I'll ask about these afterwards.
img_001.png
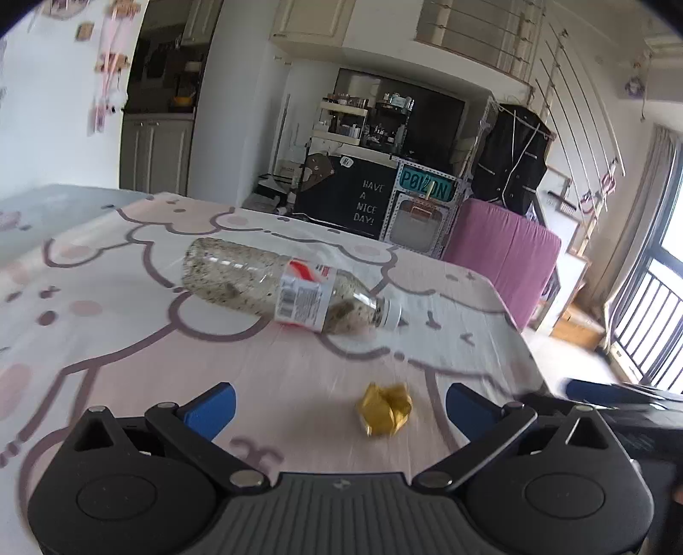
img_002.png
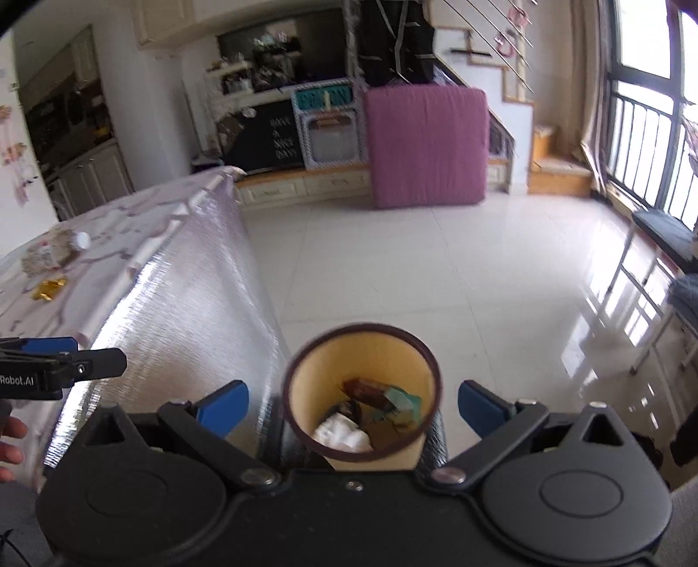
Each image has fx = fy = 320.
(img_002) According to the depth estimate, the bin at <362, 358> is 0.6 m from the camera.
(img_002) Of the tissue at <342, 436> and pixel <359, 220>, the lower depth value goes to the tissue at <342, 436>.
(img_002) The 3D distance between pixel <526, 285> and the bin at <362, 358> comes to 1.1 m.
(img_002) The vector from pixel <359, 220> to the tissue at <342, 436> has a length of 1.6 m.
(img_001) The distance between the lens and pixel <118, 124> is 0.8 m.
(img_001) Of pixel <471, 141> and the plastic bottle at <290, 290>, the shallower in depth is the plastic bottle at <290, 290>.
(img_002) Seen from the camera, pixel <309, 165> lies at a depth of 2.0 m.
